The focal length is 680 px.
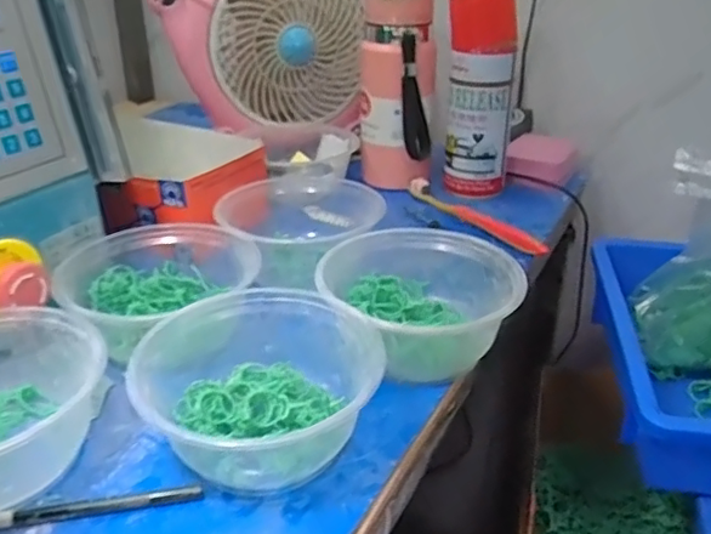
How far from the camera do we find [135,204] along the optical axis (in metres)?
0.581

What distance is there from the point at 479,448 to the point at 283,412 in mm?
717

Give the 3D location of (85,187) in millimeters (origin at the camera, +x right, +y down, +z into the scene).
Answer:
(-191, -56, 481)

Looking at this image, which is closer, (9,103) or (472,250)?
(9,103)

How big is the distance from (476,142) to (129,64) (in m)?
0.608

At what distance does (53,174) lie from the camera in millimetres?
456

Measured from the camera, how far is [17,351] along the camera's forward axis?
1.376 feet

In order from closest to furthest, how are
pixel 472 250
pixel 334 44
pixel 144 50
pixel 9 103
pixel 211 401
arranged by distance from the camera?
1. pixel 211 401
2. pixel 9 103
3. pixel 472 250
4. pixel 334 44
5. pixel 144 50

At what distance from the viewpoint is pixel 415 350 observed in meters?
0.433

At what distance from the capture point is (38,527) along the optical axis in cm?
34.5

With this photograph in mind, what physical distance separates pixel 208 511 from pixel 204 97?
505 millimetres

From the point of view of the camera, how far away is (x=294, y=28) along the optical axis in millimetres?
717

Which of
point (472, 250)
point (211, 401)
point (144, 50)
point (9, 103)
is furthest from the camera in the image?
point (144, 50)

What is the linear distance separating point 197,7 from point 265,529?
21.14 inches

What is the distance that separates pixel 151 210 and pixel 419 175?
279mm

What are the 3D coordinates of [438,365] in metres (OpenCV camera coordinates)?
(0.054, 0.064, 0.439)

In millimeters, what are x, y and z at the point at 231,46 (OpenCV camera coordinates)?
(-130, -231, 711)

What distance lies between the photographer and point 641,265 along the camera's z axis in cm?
66.3

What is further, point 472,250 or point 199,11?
point 199,11

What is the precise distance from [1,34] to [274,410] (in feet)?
0.933

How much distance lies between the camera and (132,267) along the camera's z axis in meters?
0.515

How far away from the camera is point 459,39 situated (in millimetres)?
653

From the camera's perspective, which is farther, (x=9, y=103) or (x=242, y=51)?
(x=242, y=51)
